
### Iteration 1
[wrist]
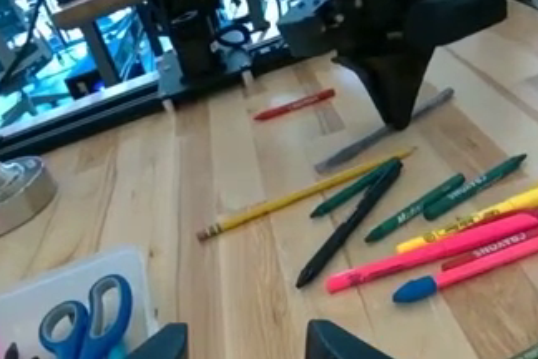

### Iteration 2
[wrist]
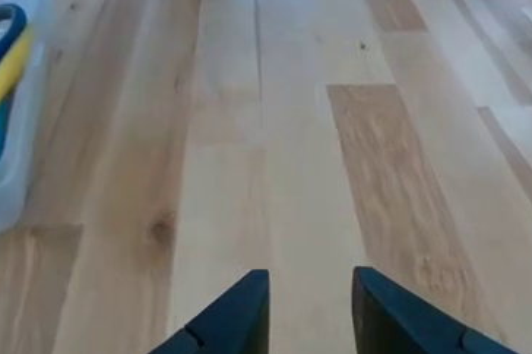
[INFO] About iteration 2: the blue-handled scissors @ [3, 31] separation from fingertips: 12 inches
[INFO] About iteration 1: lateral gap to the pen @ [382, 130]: right: 6 inches
